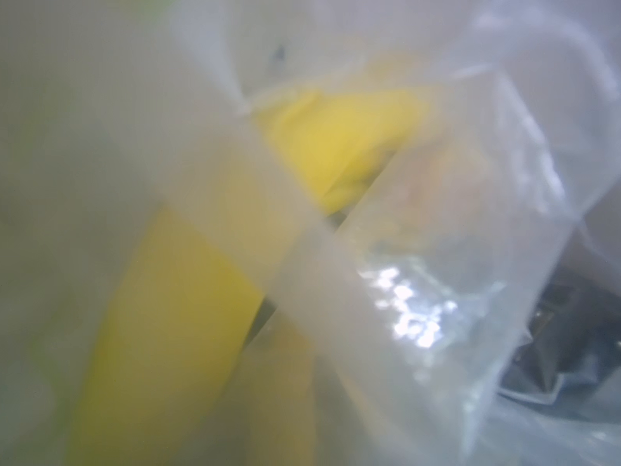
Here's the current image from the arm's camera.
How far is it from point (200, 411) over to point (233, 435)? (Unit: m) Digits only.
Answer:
0.035
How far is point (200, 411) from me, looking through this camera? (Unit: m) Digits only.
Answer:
0.090
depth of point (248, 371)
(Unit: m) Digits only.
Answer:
0.080
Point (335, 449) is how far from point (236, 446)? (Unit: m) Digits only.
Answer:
0.023
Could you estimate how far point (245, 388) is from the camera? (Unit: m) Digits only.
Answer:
0.075
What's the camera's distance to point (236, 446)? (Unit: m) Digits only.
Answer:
0.061
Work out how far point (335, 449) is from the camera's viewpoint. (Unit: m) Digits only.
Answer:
0.063
